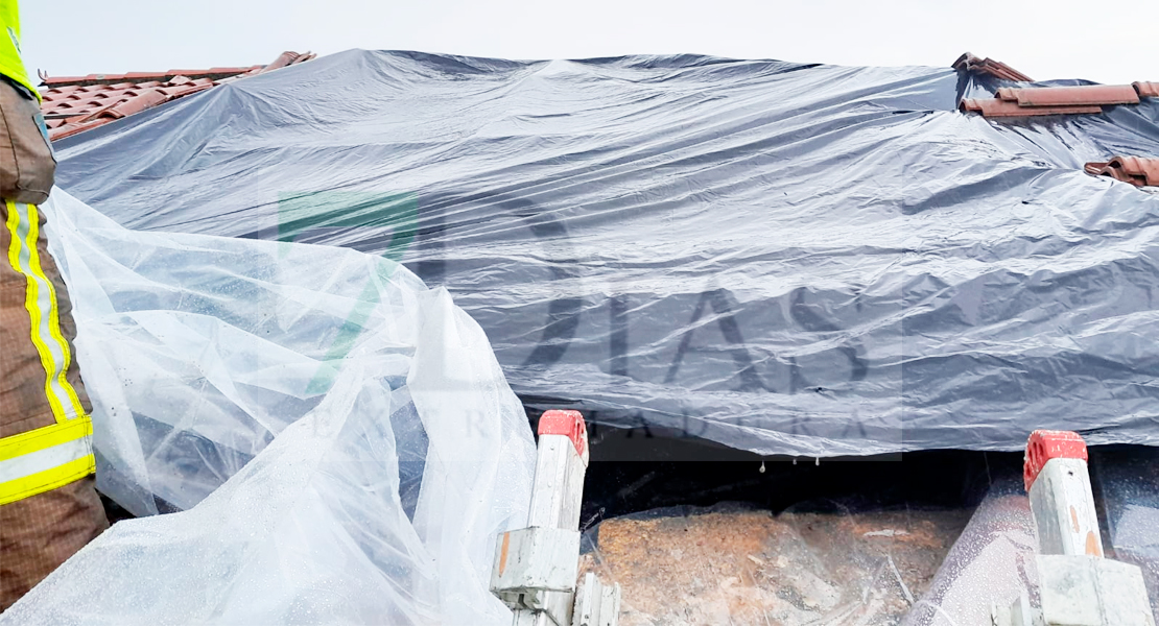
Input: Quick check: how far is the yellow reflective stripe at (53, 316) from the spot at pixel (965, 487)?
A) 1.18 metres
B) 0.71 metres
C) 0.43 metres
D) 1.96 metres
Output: D) 1.96 metres
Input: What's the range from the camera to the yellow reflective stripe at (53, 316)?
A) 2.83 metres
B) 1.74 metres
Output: B) 1.74 metres
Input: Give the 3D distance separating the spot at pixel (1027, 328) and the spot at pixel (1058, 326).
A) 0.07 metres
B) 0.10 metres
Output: A) 0.07 metres
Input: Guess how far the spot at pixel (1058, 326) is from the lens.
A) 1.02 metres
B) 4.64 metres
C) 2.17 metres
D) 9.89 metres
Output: C) 2.17 metres
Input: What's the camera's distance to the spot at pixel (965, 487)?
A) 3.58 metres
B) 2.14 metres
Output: B) 2.14 metres
